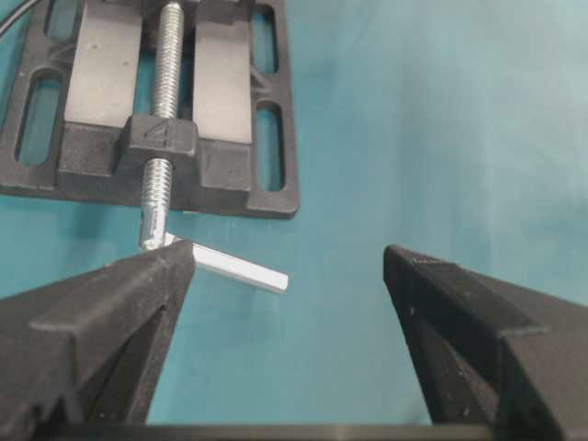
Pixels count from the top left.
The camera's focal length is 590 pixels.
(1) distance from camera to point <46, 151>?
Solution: 325 mm
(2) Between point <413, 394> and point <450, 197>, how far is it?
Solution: 135 mm
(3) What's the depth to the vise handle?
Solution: 283 mm
